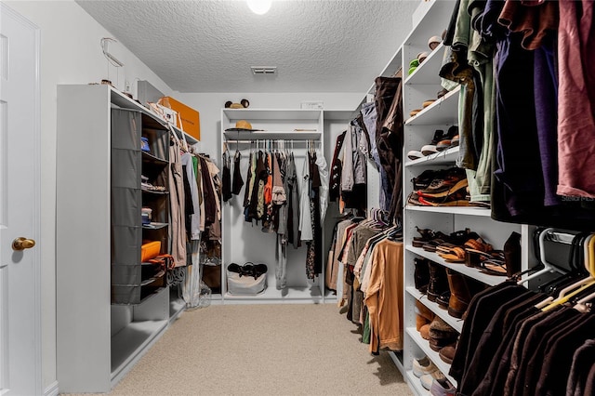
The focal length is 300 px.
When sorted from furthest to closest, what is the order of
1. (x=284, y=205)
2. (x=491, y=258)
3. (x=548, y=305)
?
(x=284, y=205) > (x=491, y=258) > (x=548, y=305)

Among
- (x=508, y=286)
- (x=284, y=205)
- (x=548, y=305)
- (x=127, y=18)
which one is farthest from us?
(x=284, y=205)

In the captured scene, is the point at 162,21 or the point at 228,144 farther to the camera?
the point at 228,144

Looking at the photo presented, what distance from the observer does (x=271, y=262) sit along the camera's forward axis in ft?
12.0

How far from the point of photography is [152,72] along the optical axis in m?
3.02

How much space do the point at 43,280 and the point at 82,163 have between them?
2.24 feet

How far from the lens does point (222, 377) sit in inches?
75.0

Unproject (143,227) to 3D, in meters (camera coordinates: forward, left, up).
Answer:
(1.97, 1.01, -0.19)

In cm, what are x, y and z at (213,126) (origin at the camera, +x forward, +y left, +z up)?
(364, 102, 86)

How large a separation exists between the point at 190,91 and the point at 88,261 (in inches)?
97.2

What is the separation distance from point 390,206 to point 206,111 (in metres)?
2.67

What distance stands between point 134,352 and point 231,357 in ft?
2.23

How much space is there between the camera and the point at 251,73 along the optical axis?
3.09 meters

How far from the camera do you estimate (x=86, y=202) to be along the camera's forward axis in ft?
5.76

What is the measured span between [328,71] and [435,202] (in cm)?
203

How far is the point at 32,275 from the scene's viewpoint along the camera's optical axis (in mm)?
1571

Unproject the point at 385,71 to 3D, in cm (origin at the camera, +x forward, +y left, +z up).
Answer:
(222, -65, 94)

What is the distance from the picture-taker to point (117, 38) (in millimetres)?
2424

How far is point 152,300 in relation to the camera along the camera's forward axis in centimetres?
267

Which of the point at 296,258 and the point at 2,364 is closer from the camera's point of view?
the point at 2,364

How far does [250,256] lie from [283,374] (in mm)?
1829

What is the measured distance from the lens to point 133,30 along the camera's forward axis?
7.58 feet
